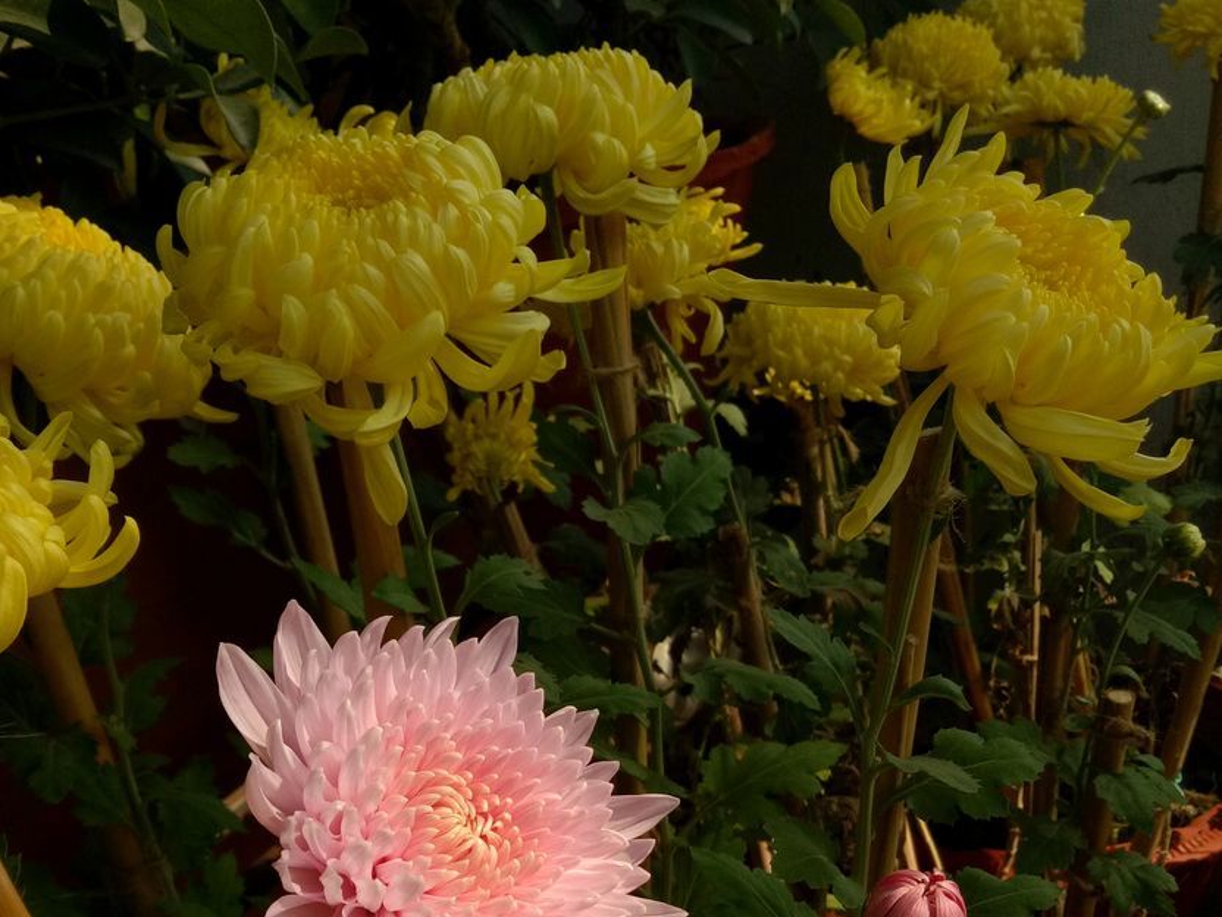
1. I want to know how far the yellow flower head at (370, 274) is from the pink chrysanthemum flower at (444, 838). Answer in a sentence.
The real-world distance between the yellow flower head at (370, 274) and the pink chrysanthemum flower at (444, 838) is approximately 15.6 cm.
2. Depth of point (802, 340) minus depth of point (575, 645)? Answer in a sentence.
In this image, point (802, 340) is behind point (575, 645) by roughly 15.4 cm.
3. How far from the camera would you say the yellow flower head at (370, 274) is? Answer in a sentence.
The camera sees the yellow flower head at (370, 274) at a depth of 56.1 cm.
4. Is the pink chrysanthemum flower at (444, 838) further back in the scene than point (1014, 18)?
nope
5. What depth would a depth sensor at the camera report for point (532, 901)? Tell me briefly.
Point (532, 901) is at a depth of 52.3 cm.
